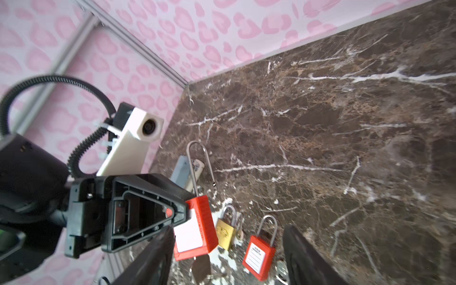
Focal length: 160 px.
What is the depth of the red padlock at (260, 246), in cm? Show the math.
Physical size ~ 4.1 cm
Endpoints: (249, 243), (275, 251)
Apparent size = sqrt((275 - 249)**2 + (251 - 243)**2) = 27 px
Distance = focal length * physical size / apparent size = 160 * 4.1 / 27 = 24.3 cm
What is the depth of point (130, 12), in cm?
54.9
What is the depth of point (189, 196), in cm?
17.2
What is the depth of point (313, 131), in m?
0.290
